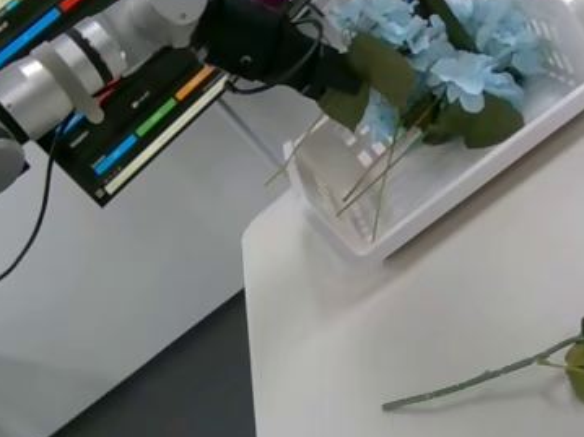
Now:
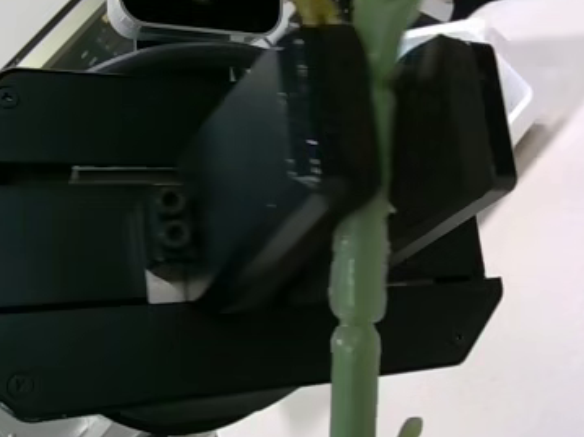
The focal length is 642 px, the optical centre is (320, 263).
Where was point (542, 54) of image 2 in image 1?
out of view
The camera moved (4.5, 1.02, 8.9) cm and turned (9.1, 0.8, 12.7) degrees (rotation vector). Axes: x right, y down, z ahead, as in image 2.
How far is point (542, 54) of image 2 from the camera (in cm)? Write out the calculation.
Match in image 1: out of view, so can't triangulate
Depth by eye ≈ 73.3 cm
